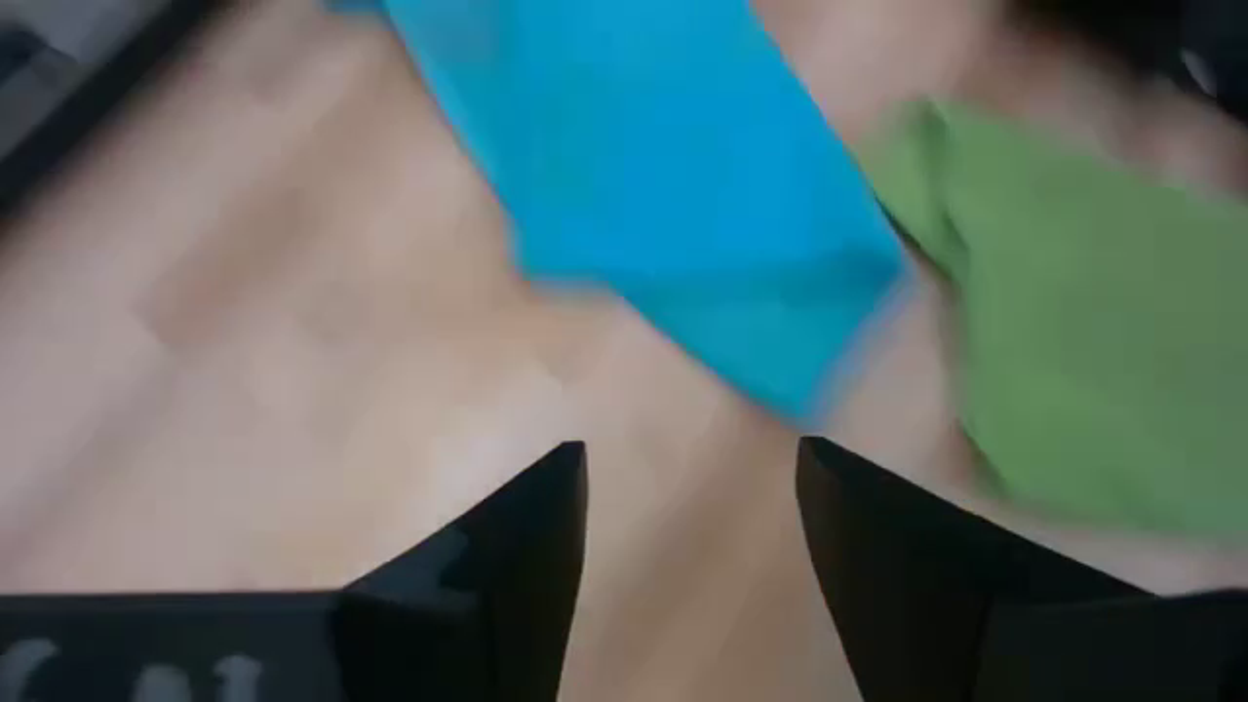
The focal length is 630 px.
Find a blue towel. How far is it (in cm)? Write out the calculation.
Position in the image: (663, 176)
Opposite edges: (516, 254), (788, 68)
Size in the image = √((788 - 516)² + (254 - 68)²) = 330 px
True size ≈ 16.7 cm
Distance = focal length × true size / size in the image = 630 × 16.7 / 330 = 31.9 cm
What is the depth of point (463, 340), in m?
0.291
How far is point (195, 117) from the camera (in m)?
0.306
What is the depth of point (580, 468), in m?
0.096
